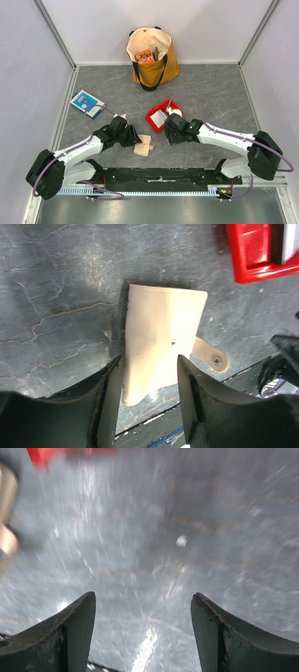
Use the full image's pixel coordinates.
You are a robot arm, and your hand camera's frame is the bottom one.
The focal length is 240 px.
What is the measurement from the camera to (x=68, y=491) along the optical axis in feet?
0.59

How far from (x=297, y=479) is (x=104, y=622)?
0.19m

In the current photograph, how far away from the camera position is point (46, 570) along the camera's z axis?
0.21 m

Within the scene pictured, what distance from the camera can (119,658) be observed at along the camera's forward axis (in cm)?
23.8

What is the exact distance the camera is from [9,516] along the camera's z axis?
7.58 inches

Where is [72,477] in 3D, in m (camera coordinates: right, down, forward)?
(-0.056, -0.060, 0.176)

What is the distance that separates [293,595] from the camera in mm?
196

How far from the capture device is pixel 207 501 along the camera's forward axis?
0.573 feet

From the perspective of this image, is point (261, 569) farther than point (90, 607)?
Yes

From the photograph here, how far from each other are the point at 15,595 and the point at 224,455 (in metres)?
0.21

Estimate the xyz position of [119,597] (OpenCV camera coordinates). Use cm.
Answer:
(-2.6, 3.3, 21.1)

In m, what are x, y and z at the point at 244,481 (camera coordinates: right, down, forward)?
(0.064, -0.053, 0.168)

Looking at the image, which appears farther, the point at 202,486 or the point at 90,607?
the point at 202,486

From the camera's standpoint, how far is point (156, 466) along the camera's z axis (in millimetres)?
169

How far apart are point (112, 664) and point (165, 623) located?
76 millimetres

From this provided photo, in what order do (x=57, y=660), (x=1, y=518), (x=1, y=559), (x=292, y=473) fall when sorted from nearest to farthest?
1. (x=57, y=660)
2. (x=292, y=473)
3. (x=1, y=518)
4. (x=1, y=559)

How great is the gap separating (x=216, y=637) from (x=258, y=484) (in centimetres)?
11.7

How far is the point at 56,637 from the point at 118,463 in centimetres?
12.8

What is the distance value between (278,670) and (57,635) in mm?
69

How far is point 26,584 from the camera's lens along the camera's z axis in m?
0.21

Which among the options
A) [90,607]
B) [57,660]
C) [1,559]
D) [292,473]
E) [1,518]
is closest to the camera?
[57,660]

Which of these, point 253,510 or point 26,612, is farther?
point 26,612

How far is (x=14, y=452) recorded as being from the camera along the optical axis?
174 mm
